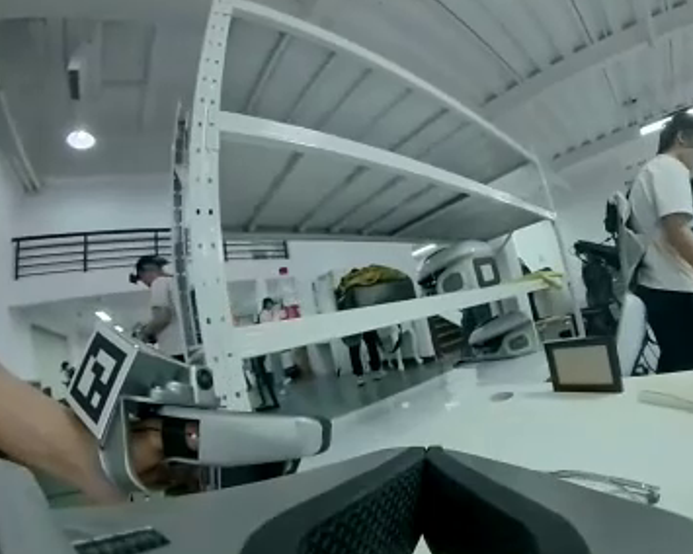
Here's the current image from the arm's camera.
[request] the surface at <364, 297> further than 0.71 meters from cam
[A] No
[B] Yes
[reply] B
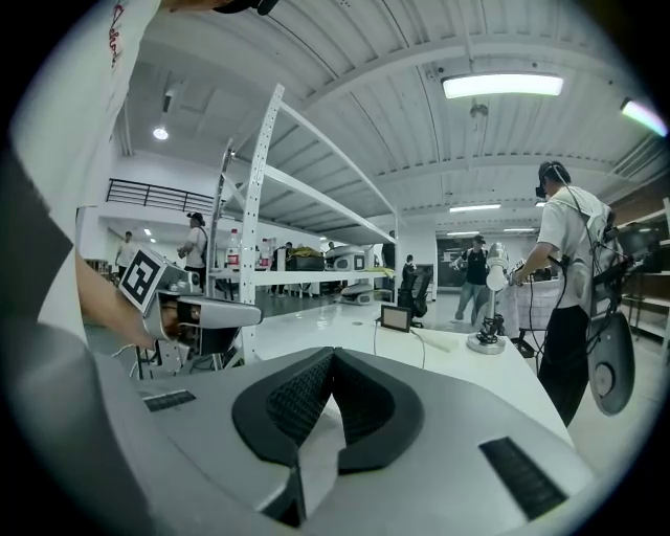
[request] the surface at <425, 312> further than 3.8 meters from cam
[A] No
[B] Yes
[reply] A
